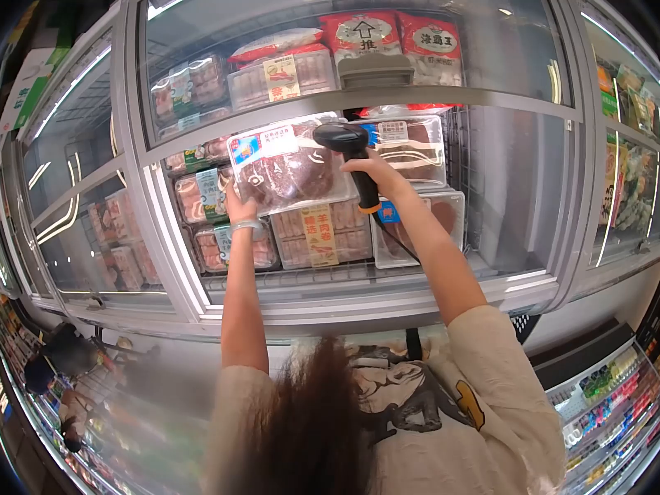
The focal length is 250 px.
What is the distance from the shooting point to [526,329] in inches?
33.85

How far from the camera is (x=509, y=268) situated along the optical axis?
0.485 meters

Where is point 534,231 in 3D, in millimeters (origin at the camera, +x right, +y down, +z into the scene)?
(393, -32, 372)

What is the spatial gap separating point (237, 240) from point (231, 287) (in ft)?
0.262

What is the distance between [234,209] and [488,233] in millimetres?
582

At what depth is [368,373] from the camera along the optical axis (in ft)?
1.054

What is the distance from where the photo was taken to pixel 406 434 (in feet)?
0.589

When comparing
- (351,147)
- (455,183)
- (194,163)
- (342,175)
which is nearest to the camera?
(351,147)

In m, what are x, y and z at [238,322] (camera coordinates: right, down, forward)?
(-0.131, 0.106, 0.334)

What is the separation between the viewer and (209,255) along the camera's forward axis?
683mm

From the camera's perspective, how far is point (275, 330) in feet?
1.455

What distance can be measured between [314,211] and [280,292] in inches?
8.63

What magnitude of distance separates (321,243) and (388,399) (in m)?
0.440

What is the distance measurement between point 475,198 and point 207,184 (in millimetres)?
704

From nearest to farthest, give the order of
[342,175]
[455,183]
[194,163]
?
[342,175] < [194,163] < [455,183]

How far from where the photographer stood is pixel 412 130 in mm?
517

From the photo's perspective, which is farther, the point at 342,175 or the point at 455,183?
the point at 455,183

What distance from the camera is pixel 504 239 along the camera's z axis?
1.603 ft

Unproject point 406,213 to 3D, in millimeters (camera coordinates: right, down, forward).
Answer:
(111, -50, 355)

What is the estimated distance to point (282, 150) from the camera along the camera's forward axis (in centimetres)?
47.5

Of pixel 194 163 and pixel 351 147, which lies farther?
pixel 194 163

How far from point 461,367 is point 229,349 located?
30.3 cm
